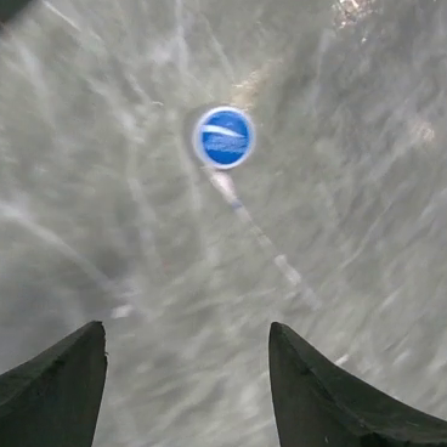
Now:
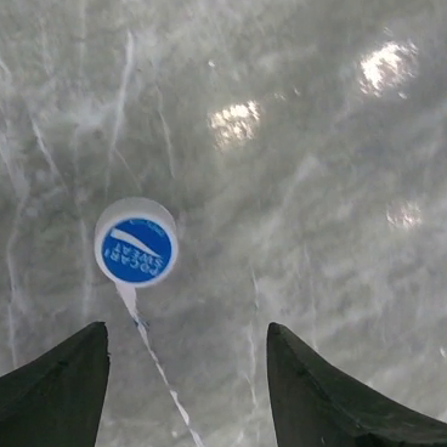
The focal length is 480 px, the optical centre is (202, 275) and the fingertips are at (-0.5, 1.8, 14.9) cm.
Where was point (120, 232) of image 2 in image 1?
[208, 126]
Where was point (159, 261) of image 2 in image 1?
[243, 140]
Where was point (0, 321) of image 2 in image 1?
[138, 235]
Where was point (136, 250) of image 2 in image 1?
[224, 136]
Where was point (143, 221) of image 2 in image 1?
[222, 113]
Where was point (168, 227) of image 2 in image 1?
[240, 112]
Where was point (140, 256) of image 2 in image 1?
[228, 140]
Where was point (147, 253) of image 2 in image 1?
[232, 136]
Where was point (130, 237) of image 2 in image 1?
[216, 127]
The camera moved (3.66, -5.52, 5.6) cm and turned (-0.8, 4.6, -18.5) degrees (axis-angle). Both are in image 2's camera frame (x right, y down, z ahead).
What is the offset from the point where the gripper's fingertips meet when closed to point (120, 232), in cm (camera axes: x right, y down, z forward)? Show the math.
Match in image 1: (208, 126)
Lens distortion: small
Corrected for the turn = (208, 126) rotated by (0.8, -4.6, 18.5) degrees = (218, 122)
Disparity in y = 122 - 232 = -110 px
Pixels from centre = 122 - 275 = -153 px
Depth = (focal length · move down - pixels from centre · move ahead) / disparity = (480 · (-5.52) - (-153) · 5.6) / (-110) = (-2649.6 - (-856.8)) / (-110) = -1792.8 / (-110) = 16.3 cm
Right of the camera = (x - centre x) · depth / focal length = (120 - 202) · 16.3 / 480 = -2.8 cm
Down from the camera = (y - centre y) · depth / focal length = (232 - 275) · 16.3 / 480 = -1.5 cm
Offset = (right, down, depth) - fingertips = (-2.8, -1.5, 16.3) - (-0.5, 1.8, 14.9) = (-2.3, -3.3, 1.4) cm
Between the fingers? no
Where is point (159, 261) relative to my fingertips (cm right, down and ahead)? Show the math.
Match in image 1: (243, 140)
Lens distortion: small
Corrected for the turn = (243, 140) rotated by (0.8, -4.6, 18.5) degrees = (247, 148)
Disparity in y = 148 - 261 = -113 px
Pixels from centre = 148 - 275 = -127 px
Depth = (focal length · move down - pixels from centre · move ahead) / disparity = (480 · (-5.52) - (-127) · 5.6) / (-113) = (-2649.6 - (-711.2)) / (-113) = -1938.4 / (-113) = 17.2 cm
Right of the camera = (x - centre x) · depth / focal length = (159 - 202) · 17.2 / 480 = -1.5 cm
Down from the camera = (y - centre y) · depth / focal length = (261 - 275) · 17.2 / 480 = -0.5 cm
Offset = (right, down, depth) - fingertips = (-1.5, -0.5, 17.2) - (-0.5, 1.8, 14.9) = (-1.0, -2.3, 2.3) cm
Between the fingers? no
